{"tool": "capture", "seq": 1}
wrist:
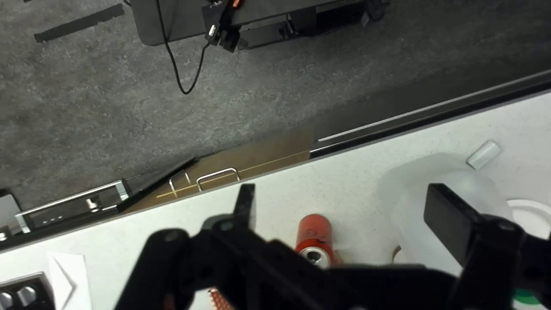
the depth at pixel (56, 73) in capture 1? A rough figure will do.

1.7 m

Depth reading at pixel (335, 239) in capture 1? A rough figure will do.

0.6 m

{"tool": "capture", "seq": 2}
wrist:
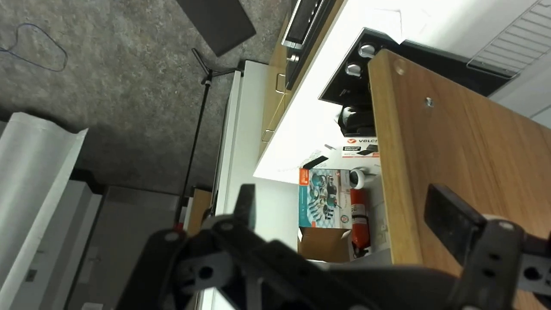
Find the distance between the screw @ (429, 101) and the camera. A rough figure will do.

0.2 m

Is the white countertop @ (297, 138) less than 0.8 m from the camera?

No

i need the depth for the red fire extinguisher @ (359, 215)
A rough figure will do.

1.5 m

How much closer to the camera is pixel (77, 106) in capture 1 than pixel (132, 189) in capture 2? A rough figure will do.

3.0 m

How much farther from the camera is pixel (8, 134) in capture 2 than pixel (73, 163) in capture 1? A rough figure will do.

1.2 m

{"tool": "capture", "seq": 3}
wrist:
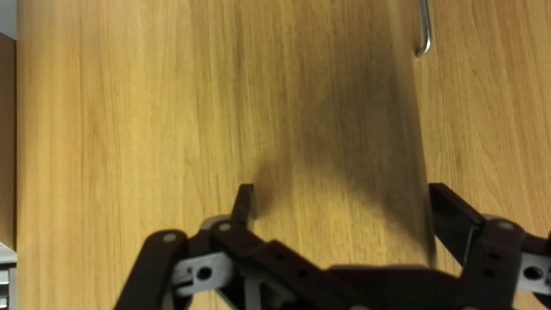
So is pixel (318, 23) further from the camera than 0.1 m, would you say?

Yes

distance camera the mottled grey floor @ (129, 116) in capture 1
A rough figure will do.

1.6 m

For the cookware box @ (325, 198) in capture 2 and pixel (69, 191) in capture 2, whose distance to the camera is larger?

Pixel (69, 191) in capture 2

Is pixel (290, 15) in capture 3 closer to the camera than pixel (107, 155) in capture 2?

Yes

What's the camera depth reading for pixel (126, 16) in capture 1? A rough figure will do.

1.5 m

